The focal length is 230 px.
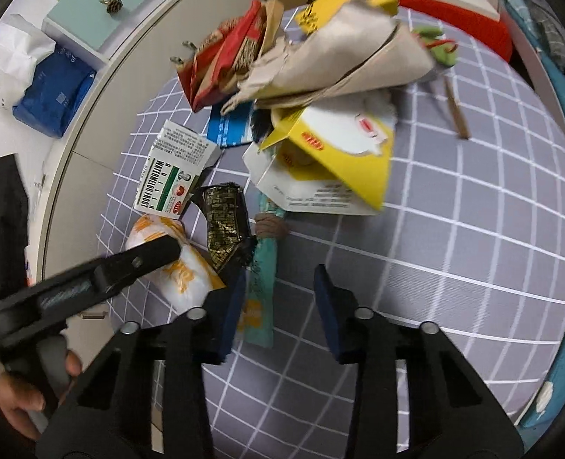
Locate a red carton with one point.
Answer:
(223, 56)

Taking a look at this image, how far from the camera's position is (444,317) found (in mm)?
140

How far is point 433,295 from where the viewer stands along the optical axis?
148 mm

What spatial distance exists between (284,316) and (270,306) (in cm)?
1.5

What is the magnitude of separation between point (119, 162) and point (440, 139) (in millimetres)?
605

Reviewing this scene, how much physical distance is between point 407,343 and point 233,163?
235mm

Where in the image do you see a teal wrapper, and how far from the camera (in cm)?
[261,281], 19.7 cm

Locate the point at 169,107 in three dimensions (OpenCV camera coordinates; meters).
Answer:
(-0.215, -0.228, 0.348)

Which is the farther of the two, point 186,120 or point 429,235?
point 186,120

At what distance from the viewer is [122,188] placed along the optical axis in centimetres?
36.8

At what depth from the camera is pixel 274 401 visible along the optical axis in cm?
17.9

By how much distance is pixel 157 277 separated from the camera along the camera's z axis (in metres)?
0.152

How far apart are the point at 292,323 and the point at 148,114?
1.656 ft

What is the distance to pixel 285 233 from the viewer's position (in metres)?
0.202

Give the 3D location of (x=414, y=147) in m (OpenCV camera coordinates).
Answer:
(0.121, -0.072, 0.171)

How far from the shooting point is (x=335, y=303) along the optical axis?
90mm

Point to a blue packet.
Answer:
(227, 128)

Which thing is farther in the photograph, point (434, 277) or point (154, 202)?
point (154, 202)

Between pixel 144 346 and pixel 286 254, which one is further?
pixel 286 254

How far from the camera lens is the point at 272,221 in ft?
0.651
